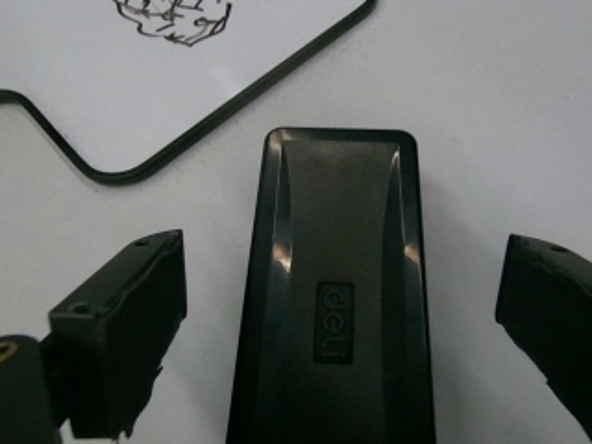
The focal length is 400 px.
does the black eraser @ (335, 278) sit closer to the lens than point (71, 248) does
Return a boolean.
true
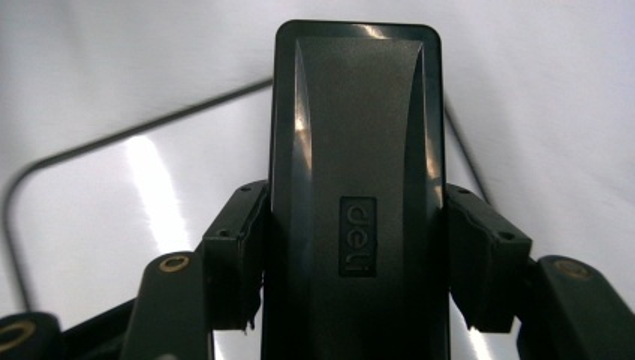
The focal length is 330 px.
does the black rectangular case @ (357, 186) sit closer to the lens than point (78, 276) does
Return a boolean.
true
